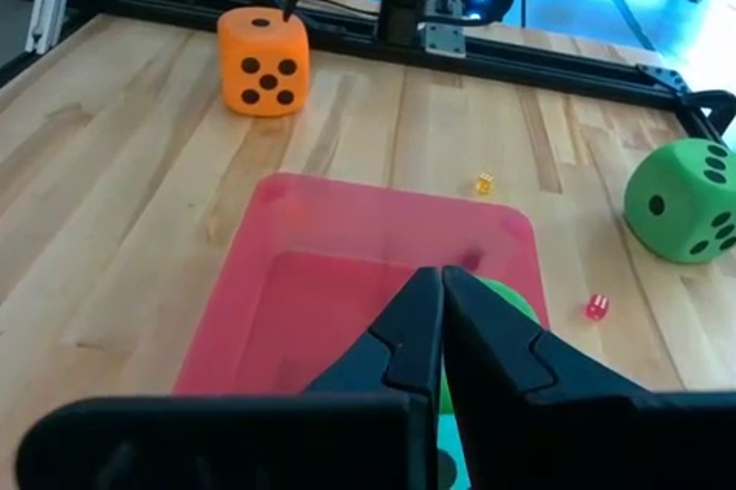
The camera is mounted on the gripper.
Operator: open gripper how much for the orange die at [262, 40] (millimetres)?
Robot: Something like 78 mm.
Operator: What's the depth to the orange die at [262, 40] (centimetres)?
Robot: Looks like 44.7 cm.
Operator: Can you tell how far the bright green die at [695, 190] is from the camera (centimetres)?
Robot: I'd say 39.2 cm.
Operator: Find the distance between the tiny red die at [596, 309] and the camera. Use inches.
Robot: 14.7 in.
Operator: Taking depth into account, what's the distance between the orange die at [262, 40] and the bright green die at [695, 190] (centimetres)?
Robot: I'd say 38.3 cm.
